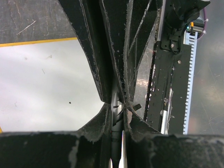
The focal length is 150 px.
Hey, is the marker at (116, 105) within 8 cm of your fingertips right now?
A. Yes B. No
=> A. Yes
